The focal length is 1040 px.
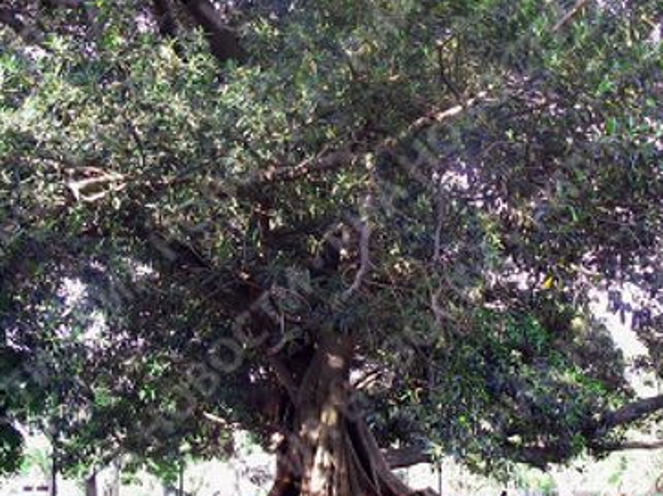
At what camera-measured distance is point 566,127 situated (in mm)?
8384

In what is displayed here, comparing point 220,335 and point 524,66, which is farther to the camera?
point 220,335

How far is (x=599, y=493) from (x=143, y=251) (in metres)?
38.8

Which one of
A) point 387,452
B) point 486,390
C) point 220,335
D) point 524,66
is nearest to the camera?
point 524,66

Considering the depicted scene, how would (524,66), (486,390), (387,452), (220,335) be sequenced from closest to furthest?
1. (524,66)
2. (486,390)
3. (220,335)
4. (387,452)

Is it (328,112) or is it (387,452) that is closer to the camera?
(328,112)

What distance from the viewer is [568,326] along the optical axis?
46.9 feet

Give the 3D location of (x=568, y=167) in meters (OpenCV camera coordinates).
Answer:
(1.95, -0.66, 8.60)

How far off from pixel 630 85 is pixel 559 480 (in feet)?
146

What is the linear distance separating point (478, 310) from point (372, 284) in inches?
42.5

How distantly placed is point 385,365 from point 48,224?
226 inches

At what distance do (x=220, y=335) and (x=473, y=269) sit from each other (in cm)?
543

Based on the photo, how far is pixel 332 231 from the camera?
1017 cm

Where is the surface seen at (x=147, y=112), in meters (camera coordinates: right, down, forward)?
(-1.51, -1.11, 8.45)

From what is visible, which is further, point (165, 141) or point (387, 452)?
point (387, 452)

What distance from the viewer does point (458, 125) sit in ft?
28.2

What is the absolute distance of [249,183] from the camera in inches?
366

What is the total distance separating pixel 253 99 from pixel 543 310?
202 inches

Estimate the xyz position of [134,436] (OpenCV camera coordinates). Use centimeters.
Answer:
(-299, 286, 1588)

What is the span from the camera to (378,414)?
14.7 meters

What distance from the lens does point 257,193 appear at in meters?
9.90

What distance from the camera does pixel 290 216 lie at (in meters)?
10.5

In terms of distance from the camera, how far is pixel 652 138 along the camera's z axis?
25.5 feet
